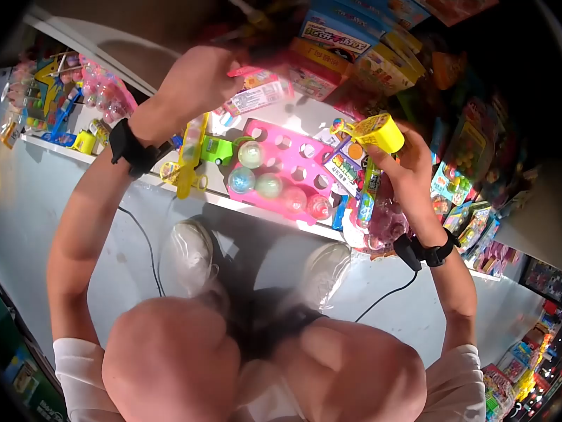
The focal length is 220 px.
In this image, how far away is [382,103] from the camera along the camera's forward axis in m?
0.34

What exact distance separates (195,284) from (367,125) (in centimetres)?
45.6

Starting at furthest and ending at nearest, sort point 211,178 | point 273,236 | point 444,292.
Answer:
point 273,236 → point 211,178 → point 444,292

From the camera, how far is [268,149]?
0.35 m

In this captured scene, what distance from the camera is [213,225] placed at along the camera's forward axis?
516mm

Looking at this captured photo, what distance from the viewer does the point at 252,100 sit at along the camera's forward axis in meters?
0.30

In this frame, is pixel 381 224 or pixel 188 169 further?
pixel 381 224

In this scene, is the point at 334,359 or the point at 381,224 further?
the point at 381,224

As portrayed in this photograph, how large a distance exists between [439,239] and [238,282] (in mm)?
471

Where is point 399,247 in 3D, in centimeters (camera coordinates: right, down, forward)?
(18.9, 5.8, 30.5)

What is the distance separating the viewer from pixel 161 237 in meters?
0.50

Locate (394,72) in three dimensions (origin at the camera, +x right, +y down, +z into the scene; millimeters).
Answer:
(183, -228, 265)

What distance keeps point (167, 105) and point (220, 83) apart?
59 millimetres

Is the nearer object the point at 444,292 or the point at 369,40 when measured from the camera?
the point at 369,40

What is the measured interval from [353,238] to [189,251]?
350 millimetres

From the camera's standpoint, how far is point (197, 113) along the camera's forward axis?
184mm

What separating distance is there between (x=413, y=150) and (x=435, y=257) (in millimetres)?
156

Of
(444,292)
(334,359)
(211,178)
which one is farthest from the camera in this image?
(211,178)

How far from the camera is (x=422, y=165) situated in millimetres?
217

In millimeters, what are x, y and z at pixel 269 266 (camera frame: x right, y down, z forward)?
(-31, 146, 555)

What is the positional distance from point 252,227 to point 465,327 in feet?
1.69

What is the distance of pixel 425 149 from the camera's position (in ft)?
0.71

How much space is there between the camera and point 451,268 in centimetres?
24.2
